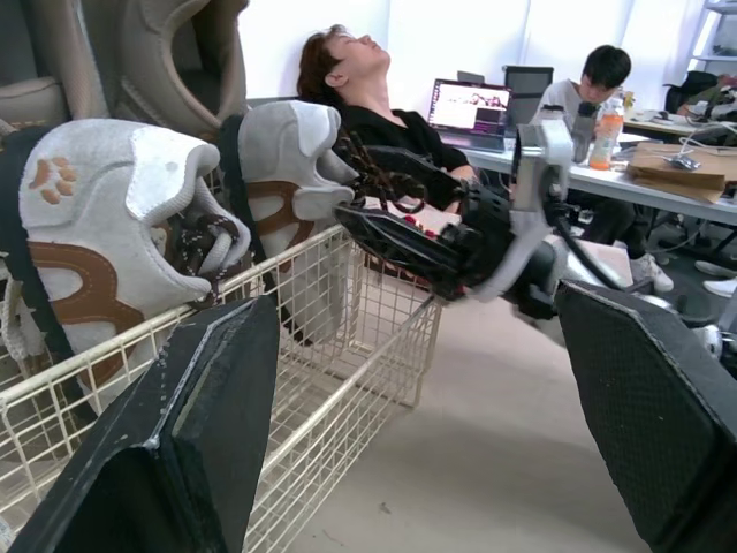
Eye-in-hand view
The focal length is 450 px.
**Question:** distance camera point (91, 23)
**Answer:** roughly 207 mm

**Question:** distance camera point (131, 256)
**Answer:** roughly 161 mm

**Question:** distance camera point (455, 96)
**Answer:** roughly 1641 mm

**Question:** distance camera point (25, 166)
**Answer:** roughly 151 mm

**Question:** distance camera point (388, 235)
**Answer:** roughly 263 mm

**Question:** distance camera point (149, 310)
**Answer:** roughly 175 mm

